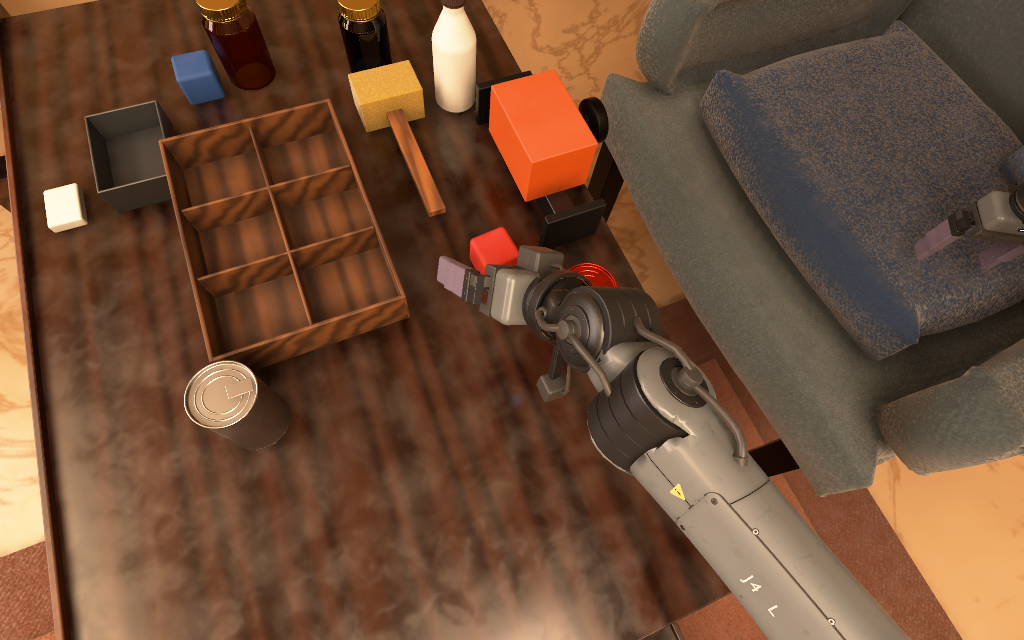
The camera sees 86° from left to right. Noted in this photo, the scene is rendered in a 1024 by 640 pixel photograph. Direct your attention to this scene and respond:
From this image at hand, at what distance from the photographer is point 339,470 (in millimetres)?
616

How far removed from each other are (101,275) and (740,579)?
2.517ft

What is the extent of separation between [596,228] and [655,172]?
1.464ft

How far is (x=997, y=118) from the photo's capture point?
104.4 cm

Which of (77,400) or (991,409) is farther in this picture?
(991,409)

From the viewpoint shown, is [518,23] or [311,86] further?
[518,23]

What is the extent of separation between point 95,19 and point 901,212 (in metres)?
1.333

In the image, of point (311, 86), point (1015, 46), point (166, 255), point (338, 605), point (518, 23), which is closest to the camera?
point (338, 605)

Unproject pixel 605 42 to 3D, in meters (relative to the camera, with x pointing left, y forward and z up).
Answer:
(-0.354, 2.098, 1.052)

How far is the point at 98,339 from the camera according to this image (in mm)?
654

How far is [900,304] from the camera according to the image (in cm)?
86.8

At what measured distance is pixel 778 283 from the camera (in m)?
1.015

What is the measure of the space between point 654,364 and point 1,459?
169.2 centimetres

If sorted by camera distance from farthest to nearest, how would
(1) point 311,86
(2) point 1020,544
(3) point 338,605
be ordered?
(2) point 1020,544, (1) point 311,86, (3) point 338,605

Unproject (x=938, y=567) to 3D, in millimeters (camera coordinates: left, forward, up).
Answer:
(-1100, 1427, -638)

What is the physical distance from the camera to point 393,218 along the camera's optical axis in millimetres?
751

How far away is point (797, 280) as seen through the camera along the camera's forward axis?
1.021m

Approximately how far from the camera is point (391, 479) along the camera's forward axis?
61.6cm

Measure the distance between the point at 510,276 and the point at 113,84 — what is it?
0.719 meters

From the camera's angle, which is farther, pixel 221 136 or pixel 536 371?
pixel 221 136

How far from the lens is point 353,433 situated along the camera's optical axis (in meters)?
0.633

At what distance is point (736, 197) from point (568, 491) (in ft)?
2.416

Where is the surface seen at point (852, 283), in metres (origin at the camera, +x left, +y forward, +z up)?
(-0.557, 0.905, 0.060)
